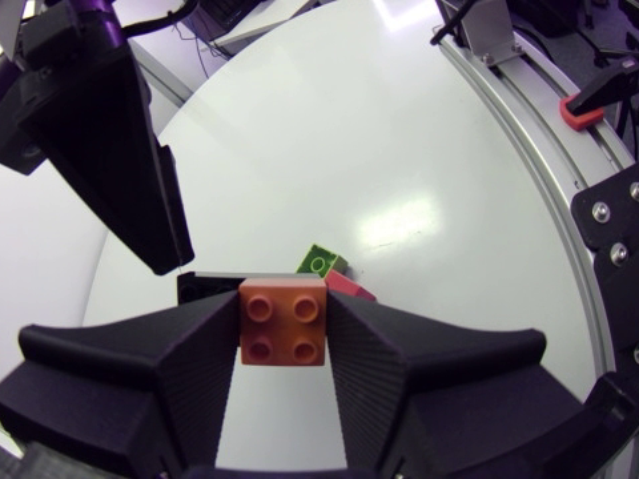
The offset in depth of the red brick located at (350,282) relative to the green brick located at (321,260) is -3.6 centimetres.
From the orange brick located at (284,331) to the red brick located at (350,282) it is 12.2 centimetres.
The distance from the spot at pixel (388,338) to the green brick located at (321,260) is 20.5 centimetres.
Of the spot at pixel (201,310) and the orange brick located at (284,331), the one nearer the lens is the spot at pixel (201,310).
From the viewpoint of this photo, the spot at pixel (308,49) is 50.9 centimetres away.
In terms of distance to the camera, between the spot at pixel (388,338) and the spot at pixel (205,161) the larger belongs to the spot at pixel (205,161).
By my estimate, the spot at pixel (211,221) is 41.3 centimetres from the camera.
